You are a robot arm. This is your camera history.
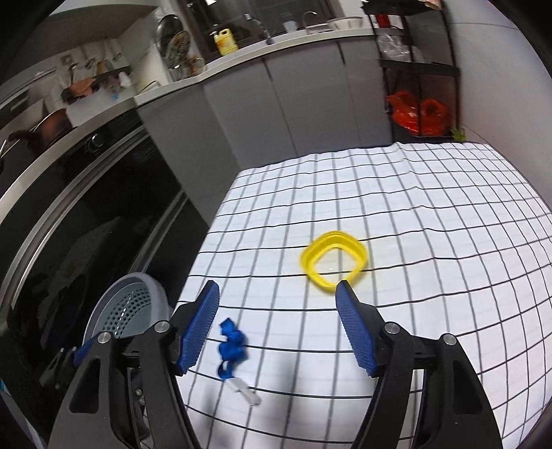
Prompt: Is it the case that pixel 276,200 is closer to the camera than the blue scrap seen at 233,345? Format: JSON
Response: {"value": false}

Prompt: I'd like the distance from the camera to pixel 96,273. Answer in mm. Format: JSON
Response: {"value_mm": 384}

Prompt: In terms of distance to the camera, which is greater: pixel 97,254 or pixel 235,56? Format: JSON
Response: {"value": "pixel 235,56"}

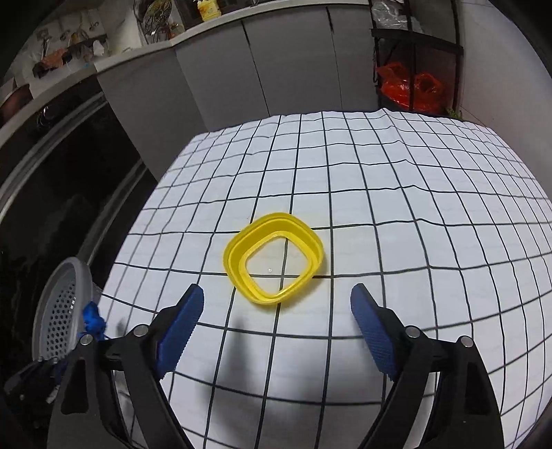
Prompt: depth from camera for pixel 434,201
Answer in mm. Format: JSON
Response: {"value_mm": 174}

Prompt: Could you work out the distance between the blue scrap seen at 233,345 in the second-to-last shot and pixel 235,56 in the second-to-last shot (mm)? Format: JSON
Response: {"value_mm": 1713}

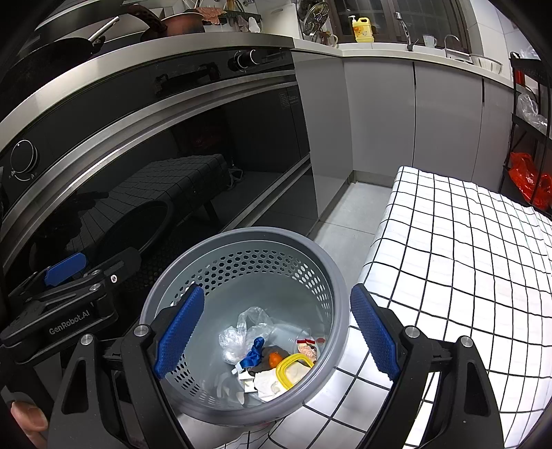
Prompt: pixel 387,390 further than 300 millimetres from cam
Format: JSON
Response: {"value": false}

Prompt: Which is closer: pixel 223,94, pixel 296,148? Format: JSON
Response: {"value": "pixel 223,94"}

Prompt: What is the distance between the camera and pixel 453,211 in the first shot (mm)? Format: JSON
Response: {"value_mm": 233}

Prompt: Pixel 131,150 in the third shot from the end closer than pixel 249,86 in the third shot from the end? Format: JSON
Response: {"value": true}

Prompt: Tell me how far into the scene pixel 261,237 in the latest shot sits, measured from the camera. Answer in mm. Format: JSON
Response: {"value_mm": 316}

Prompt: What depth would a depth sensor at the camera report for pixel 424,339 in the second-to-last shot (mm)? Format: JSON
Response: {"value_mm": 61}

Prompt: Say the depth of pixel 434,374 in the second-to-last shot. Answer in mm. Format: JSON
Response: {"value_mm": 89}

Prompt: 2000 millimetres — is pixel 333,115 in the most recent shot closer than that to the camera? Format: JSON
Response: {"value": true}

